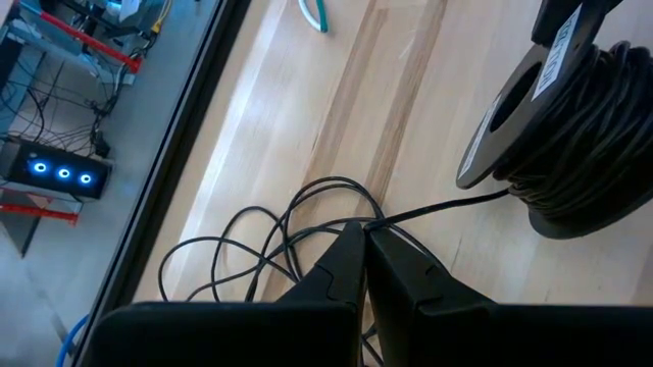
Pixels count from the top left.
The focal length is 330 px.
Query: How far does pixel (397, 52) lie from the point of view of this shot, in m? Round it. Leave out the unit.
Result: 0.20
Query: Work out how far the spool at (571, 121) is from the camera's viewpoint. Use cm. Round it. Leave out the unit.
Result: 9
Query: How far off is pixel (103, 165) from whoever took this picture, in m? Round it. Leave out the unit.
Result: 2.26
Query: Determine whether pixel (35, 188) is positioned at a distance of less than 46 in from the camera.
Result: nope
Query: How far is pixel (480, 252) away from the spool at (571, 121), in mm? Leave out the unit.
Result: 73
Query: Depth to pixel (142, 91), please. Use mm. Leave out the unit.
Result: 2348
